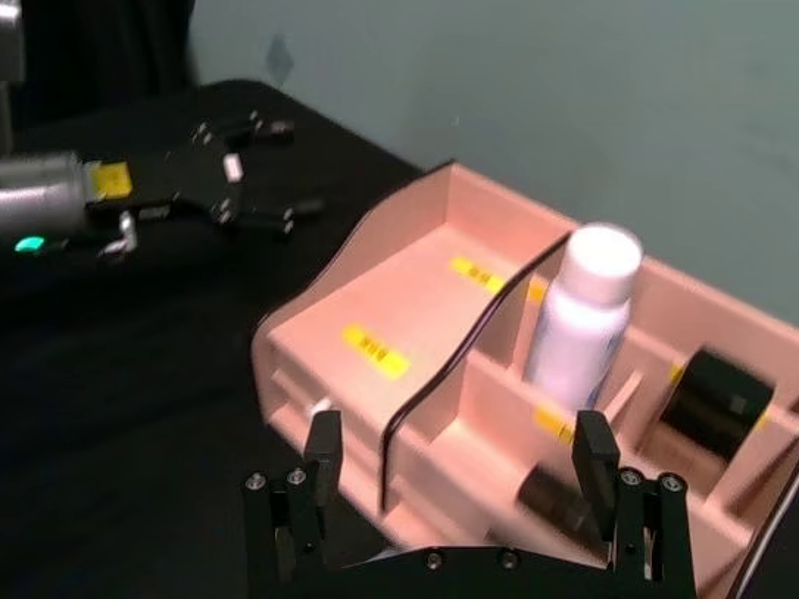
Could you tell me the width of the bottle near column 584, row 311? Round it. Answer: Looks like 4 cm.
